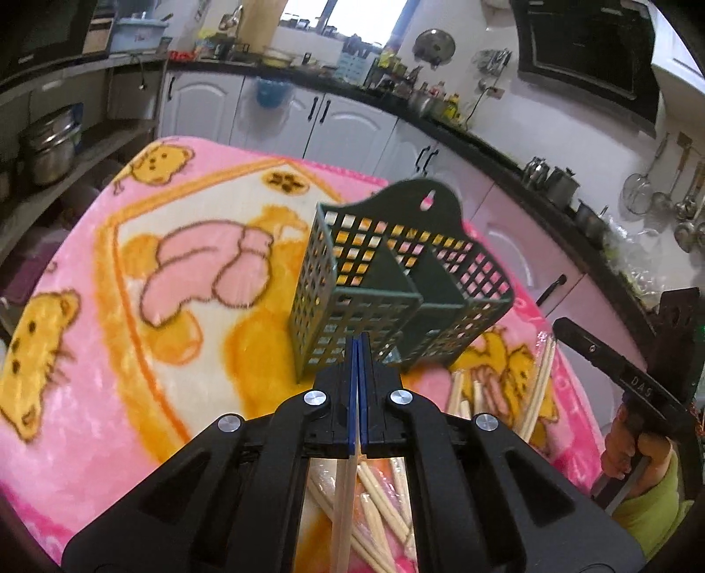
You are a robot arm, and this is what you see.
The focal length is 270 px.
- the spot at pixel (499, 82) range from camera (inches): 47.3
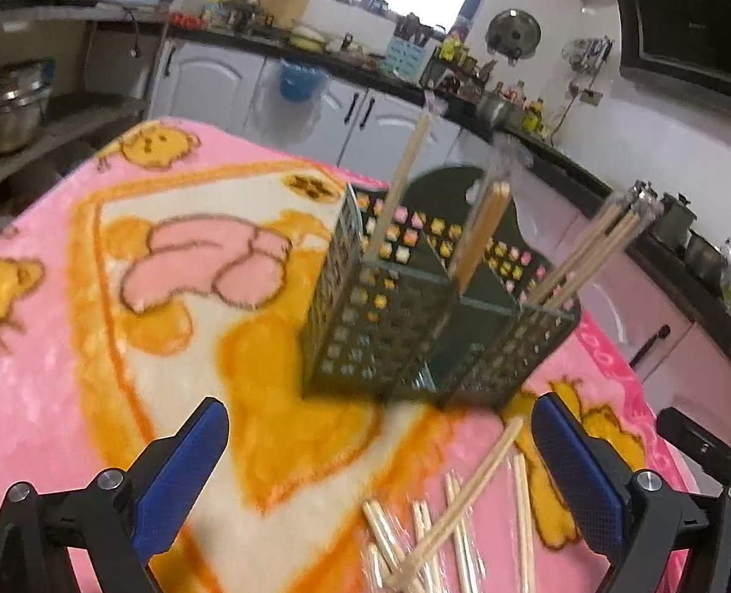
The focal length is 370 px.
- the spot at pixel (90, 277) range from camera (inches): 9.3
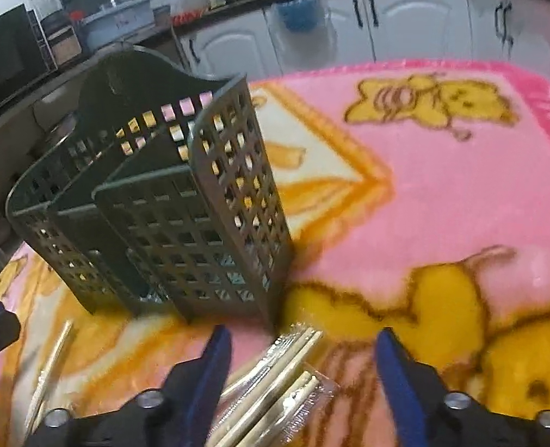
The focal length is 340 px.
- the spot at pixel (452, 44) range from camera (inches): 41.0
